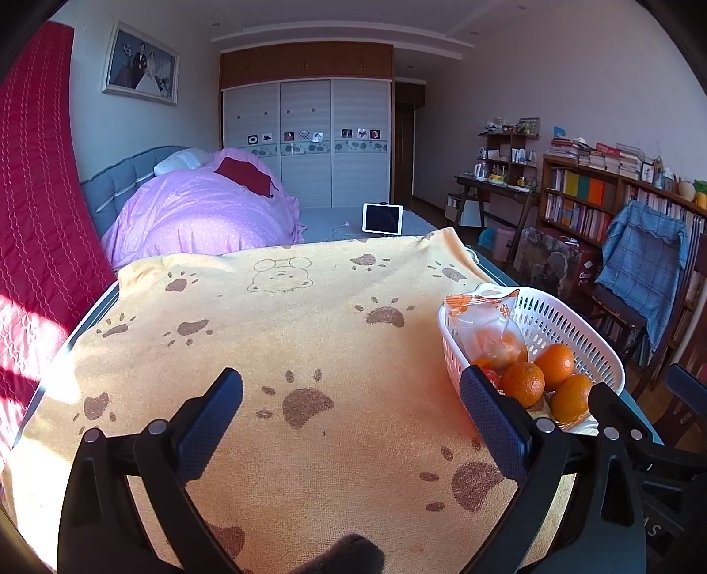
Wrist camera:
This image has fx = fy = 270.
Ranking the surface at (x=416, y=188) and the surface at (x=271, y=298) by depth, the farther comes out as the surface at (x=416, y=188).
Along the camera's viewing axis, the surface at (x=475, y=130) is 2.88 m out.
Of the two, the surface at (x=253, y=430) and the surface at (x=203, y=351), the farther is the surface at (x=203, y=351).
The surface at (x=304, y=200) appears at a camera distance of 3.61 m.
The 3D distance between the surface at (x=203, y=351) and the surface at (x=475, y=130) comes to 3.87 m.
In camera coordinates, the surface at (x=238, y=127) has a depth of 3.01 m.
